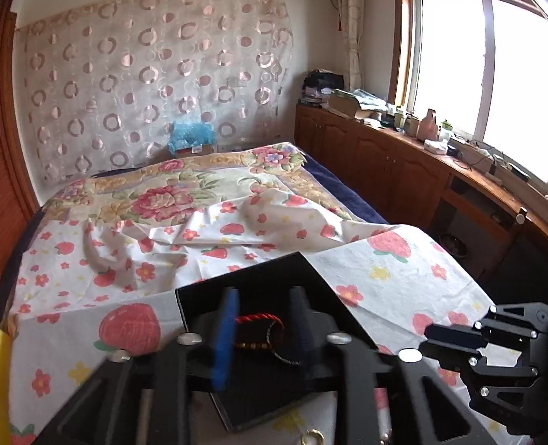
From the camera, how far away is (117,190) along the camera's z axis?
3.176ft

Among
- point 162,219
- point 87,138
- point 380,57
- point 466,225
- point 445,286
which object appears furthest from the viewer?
point 380,57

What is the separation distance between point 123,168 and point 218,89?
3.327 feet

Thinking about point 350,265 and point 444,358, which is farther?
point 350,265

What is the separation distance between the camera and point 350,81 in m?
1.70

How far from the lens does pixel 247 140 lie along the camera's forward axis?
6.598ft

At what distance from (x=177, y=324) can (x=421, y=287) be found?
12.40 inches

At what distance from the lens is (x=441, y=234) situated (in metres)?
1.32

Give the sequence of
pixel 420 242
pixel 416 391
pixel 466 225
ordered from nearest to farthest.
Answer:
pixel 416 391 < pixel 420 242 < pixel 466 225

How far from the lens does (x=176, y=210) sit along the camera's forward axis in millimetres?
870

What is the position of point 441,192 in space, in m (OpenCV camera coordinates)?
(0.908, -0.177, 1.049)

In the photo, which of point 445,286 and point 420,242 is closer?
point 445,286

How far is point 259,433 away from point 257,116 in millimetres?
2099

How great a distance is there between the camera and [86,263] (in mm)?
577

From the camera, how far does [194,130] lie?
1.75m

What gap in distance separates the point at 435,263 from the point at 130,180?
49.45 inches

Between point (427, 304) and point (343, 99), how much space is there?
1.67 meters

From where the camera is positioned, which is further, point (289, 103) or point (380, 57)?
point (289, 103)

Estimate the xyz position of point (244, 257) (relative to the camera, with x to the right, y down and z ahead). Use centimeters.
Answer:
(-8.3, 10.0, 67.1)

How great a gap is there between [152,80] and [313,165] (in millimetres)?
1371

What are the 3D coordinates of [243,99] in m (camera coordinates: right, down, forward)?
(-0.244, -1.037, 1.795)

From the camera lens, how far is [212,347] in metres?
0.07

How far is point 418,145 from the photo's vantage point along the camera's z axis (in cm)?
118.8
